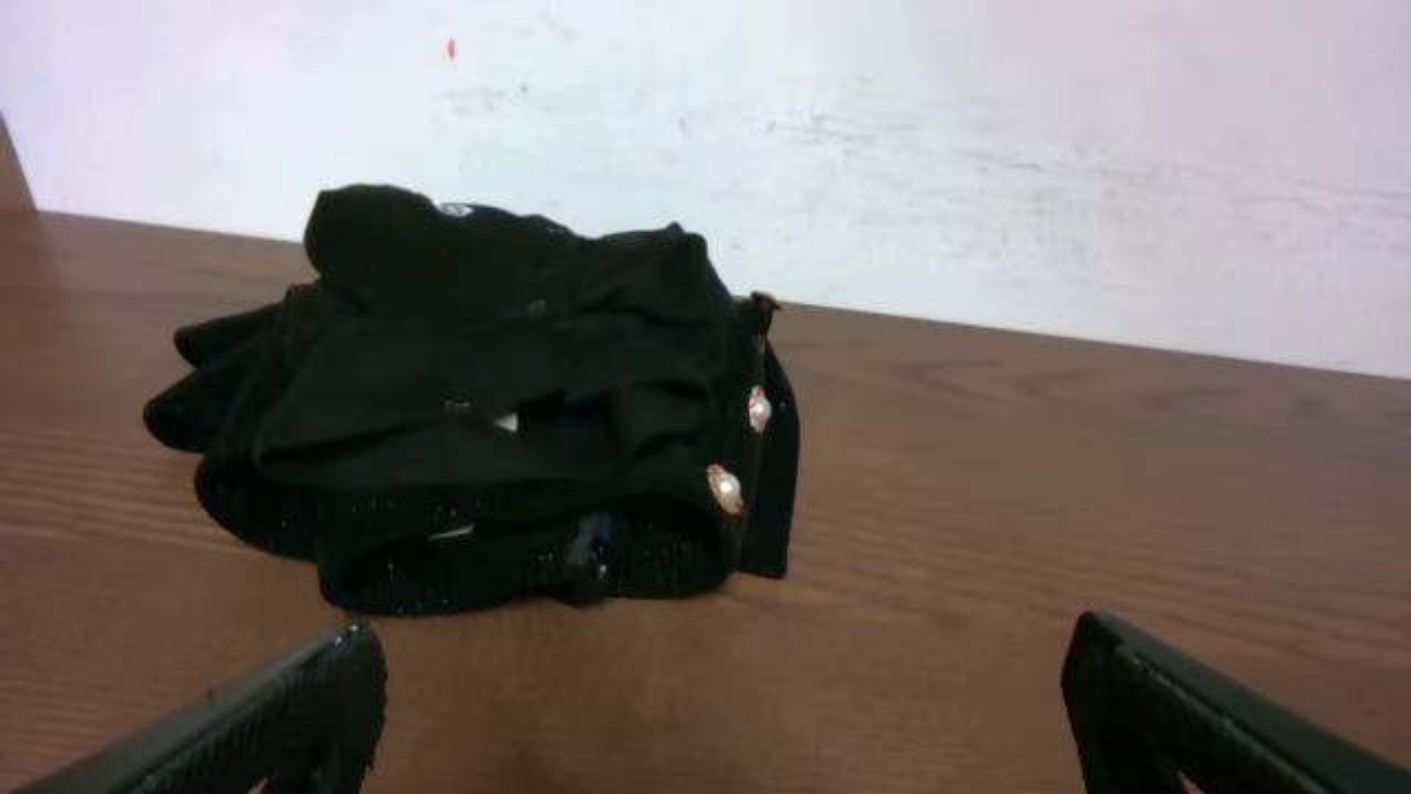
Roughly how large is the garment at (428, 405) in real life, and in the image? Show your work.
Physical size ~ 33.0 cm
Endpoints: (185, 377), (796, 448)
Size in the image = sqrt((796 - 185)**2 + (448 - 377)**2) = 615 px
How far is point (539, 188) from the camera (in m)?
0.578
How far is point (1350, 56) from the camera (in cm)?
52.1
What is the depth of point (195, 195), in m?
0.584
